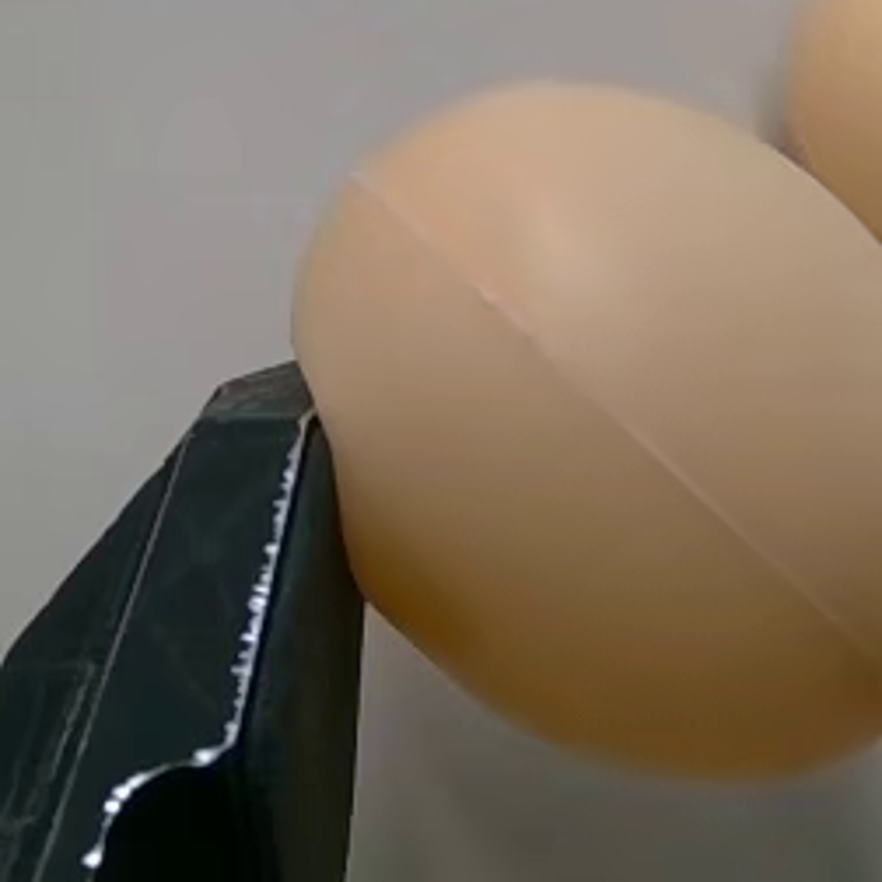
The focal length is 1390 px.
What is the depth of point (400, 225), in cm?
8.3
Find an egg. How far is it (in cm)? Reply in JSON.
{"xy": [649, 418], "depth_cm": 7.6}
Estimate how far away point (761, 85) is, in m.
0.156
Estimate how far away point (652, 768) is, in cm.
8.1
